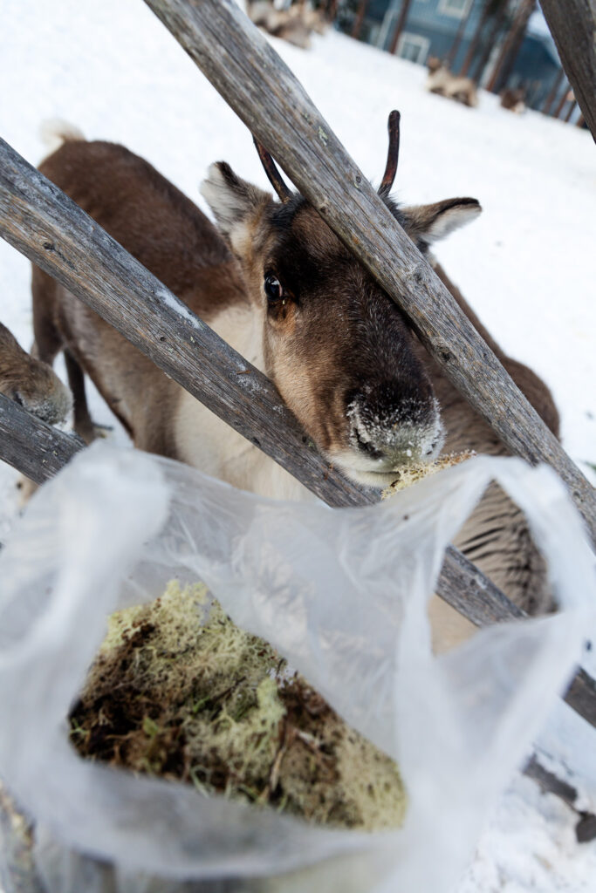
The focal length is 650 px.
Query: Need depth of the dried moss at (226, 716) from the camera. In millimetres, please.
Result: About 383 mm
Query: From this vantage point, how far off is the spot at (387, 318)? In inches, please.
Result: About 21.7 in
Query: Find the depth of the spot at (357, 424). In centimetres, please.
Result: About 49.5 cm
